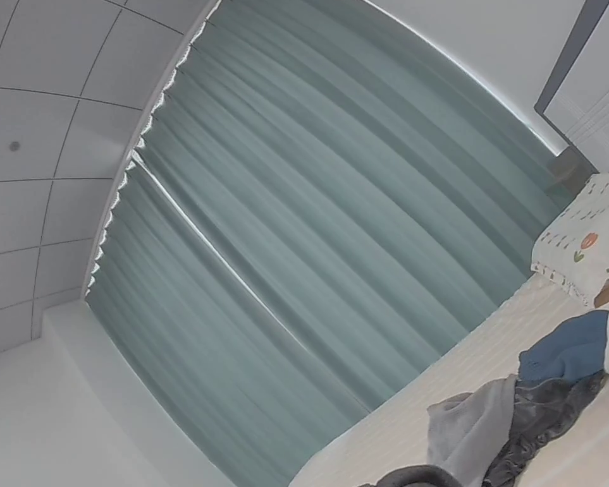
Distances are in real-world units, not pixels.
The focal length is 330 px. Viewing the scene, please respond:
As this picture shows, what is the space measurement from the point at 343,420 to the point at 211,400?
1.13m

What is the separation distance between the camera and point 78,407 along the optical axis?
8.457 ft

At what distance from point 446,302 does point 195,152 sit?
1843 millimetres

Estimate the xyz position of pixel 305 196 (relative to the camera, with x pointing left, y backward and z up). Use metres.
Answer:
(-0.004, -1.856, 0.262)

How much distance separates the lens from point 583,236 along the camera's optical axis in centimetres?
59.3

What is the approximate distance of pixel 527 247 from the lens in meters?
1.33

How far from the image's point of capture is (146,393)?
272.3 cm

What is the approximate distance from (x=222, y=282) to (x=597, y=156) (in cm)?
211.3

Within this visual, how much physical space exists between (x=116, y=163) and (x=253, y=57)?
1.37 meters

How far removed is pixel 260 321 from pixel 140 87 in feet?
6.04

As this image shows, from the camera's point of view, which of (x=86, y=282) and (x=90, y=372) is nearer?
(x=90, y=372)

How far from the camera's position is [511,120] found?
1.34 m

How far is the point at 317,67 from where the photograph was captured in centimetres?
178.0

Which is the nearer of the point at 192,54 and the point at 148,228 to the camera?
the point at 192,54

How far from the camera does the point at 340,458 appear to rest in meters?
1.15

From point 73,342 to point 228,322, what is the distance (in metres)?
1.74

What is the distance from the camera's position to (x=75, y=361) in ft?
8.46

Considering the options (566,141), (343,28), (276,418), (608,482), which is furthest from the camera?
(276,418)

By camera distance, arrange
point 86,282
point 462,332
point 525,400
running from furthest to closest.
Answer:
point 86,282 > point 462,332 > point 525,400

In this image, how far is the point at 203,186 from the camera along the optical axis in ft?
7.24

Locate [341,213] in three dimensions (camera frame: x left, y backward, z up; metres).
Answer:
(-0.194, -1.763, 0.160)

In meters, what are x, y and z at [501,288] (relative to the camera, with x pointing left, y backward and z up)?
(-0.949, -1.391, -0.192)

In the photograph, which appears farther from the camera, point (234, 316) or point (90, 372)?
point (90, 372)
